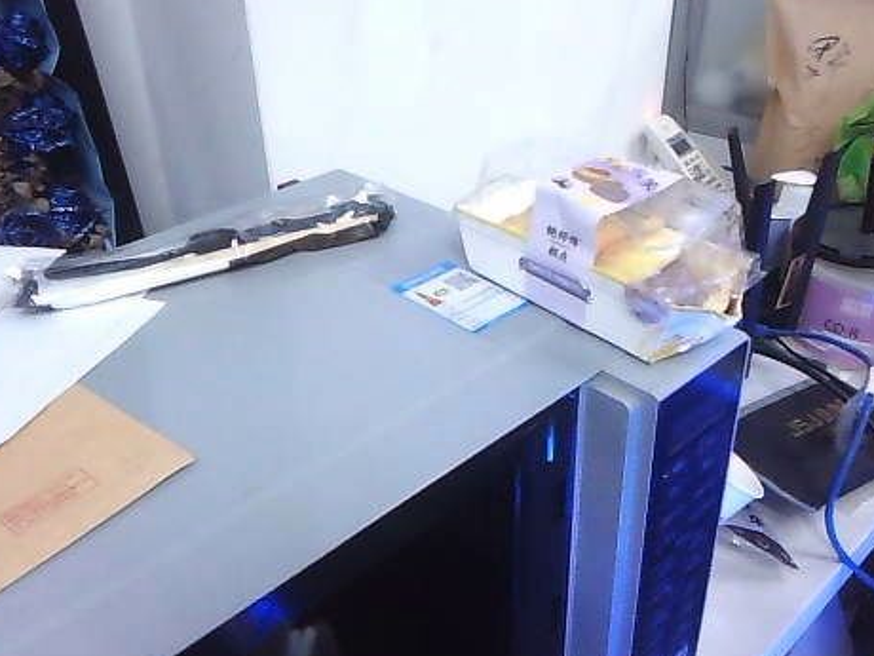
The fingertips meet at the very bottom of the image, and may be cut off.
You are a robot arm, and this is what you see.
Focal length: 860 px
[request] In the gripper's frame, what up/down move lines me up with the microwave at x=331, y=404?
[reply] 14.7cm down
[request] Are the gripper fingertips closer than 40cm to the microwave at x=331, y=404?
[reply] Yes
